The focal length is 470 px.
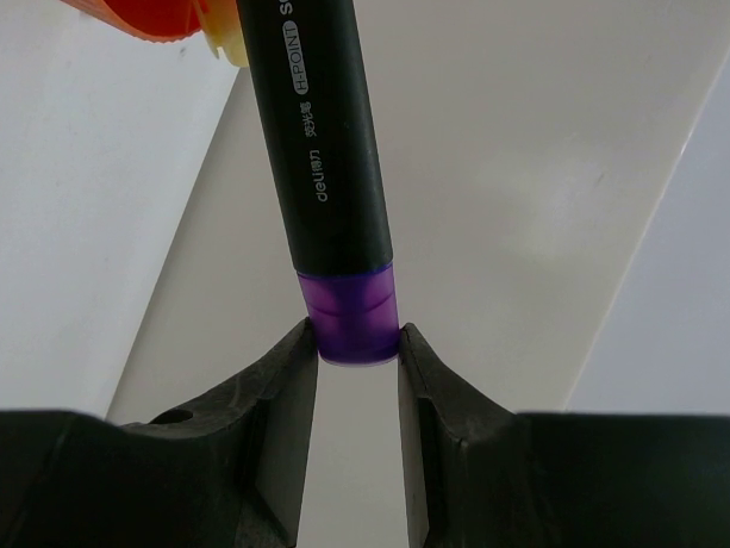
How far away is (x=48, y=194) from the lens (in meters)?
0.281

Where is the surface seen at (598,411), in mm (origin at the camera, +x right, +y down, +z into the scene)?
(302, 178, 595)

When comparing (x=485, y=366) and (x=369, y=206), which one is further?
(x=485, y=366)

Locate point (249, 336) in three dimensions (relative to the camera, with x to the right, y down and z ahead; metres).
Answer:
(-0.142, 0.077, 0.579)

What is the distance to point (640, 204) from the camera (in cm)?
53.2

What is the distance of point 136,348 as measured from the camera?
0.586 metres

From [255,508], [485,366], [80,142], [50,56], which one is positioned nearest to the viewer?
[255,508]

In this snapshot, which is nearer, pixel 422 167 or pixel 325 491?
pixel 422 167

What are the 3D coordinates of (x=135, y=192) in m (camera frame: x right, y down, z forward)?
(-0.192, -0.068, 0.392)

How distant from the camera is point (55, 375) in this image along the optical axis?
0.393 meters

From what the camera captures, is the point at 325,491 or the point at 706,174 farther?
the point at 325,491

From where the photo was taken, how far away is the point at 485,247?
21.62 inches

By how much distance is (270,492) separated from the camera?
0.263 feet

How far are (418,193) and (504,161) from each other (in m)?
0.105

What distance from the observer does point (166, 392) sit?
595 mm

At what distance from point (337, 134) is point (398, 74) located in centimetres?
45.7

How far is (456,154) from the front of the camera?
532 mm

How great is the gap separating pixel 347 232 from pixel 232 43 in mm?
82

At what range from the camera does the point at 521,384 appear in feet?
1.891

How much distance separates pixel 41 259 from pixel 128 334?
0.243m

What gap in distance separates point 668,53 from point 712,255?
0.241 meters

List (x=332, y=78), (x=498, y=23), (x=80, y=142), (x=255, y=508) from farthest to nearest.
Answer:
(x=498, y=23)
(x=80, y=142)
(x=332, y=78)
(x=255, y=508)

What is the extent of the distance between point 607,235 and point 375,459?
0.397 metres
